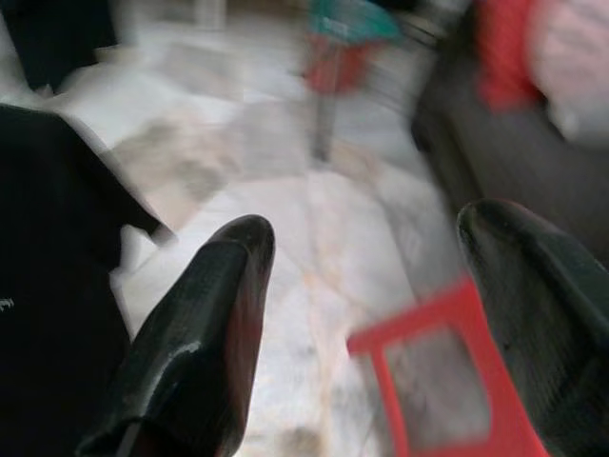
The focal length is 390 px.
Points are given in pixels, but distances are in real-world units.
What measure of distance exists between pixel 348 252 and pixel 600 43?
672 mm

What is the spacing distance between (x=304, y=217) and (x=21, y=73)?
2.622ft

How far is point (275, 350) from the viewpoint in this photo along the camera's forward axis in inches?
32.65

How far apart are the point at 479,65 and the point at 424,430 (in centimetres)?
83.5

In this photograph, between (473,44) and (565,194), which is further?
(473,44)

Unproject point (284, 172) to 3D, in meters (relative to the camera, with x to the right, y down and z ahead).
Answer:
(-0.058, -0.143, 1.054)

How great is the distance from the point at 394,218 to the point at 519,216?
989 millimetres

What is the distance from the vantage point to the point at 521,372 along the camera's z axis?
0.241 feet

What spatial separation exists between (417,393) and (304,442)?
27.1 cm

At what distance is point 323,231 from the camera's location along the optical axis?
3.229 feet

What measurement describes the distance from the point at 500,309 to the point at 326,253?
2.881 ft

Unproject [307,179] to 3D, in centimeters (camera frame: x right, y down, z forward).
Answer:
(0.8, -12.5, 105.8)

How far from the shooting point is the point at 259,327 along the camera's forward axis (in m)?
0.080

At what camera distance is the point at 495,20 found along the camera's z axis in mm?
826

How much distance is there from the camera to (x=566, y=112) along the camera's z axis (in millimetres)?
781

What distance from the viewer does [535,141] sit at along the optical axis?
0.816 metres

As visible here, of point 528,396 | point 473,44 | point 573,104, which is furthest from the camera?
point 473,44

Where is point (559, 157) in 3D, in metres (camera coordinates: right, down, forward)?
(0.539, -0.142, 0.801)

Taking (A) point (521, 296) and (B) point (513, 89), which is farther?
(B) point (513, 89)

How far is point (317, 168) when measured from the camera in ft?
3.558

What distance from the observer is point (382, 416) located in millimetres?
811

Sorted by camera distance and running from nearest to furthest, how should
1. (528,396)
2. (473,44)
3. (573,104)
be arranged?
(528,396) → (573,104) → (473,44)

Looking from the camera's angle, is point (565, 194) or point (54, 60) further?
point (54, 60)
